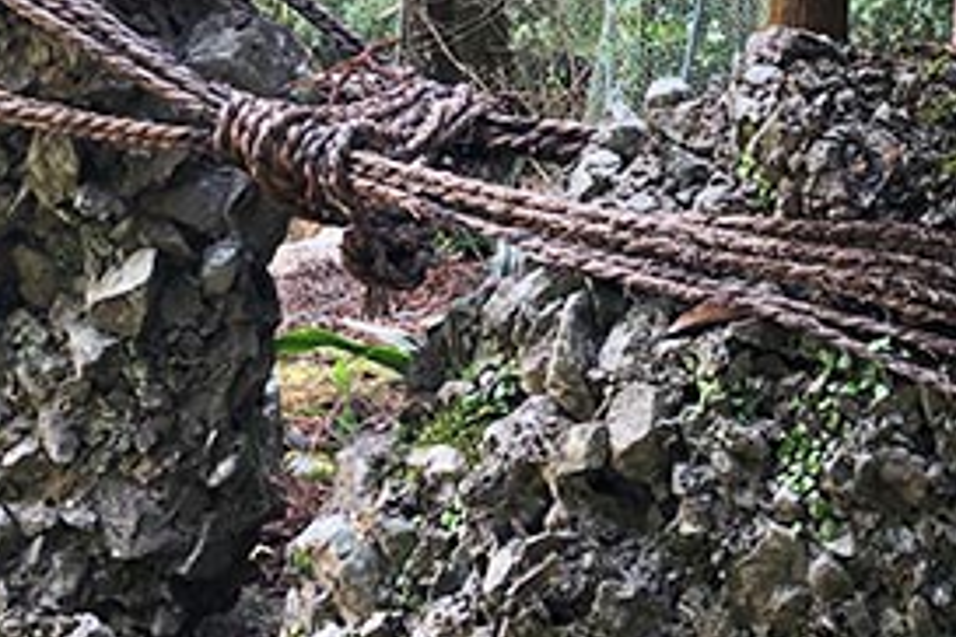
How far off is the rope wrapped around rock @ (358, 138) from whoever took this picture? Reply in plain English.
About 1.48 m from the camera.
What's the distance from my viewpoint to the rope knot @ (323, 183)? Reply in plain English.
About 1.46 m.
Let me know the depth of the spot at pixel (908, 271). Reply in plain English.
Roughly 1.23 m.
